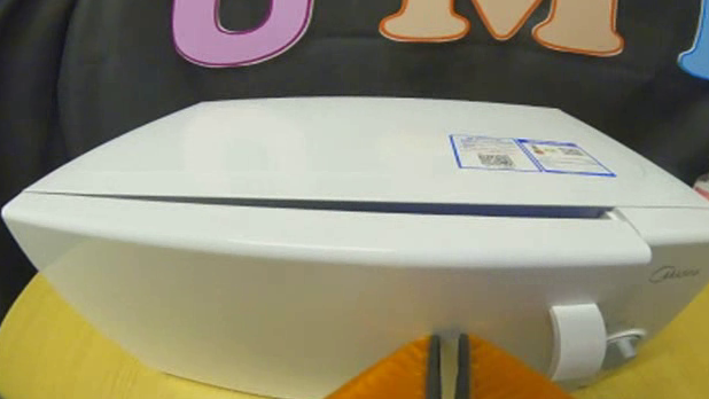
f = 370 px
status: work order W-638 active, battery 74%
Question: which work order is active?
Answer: The active work order is W-638.

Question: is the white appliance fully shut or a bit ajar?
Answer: It looks slightly ajar, with a gap along the top edge of the front.

Question: Say how far the microwave oven at (359, 248) is from pixel (476, 84). Answer in metres.
Answer: I'd say 0.398 m.

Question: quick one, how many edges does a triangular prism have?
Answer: A triangular prism has 9 edges.

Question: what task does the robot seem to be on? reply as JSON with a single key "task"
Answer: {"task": "opening or closing the microwave door"}

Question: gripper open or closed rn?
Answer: The gripper looks nearly closed, with only a narrow gap between its fingers.

Question: Please tell me the depth of the microwave oven at (359, 248) as seen from the camera. Answer in metres.
Answer: That's 0.115 m.

Question: What's the distance from my viewpoint to pixel (495, 303) (metres)?
Answer: The camera is 0.120 m from pixel (495, 303).

